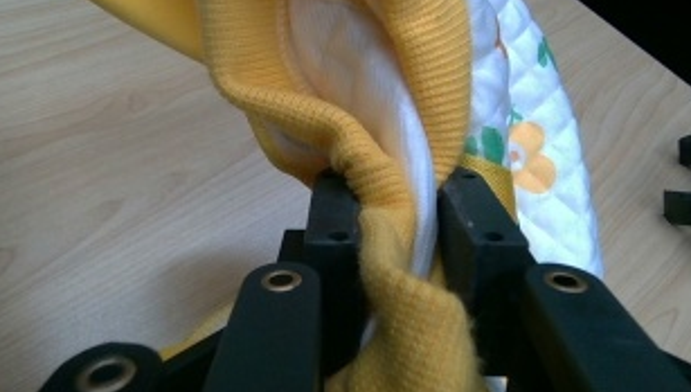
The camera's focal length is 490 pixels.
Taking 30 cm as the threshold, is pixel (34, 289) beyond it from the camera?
Nope.
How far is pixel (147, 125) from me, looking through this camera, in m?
About 0.279 m.
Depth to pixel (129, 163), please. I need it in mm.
About 263 mm.
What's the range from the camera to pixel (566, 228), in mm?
About 118 mm.
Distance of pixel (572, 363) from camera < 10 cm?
Yep.
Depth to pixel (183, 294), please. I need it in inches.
About 9.2 in.
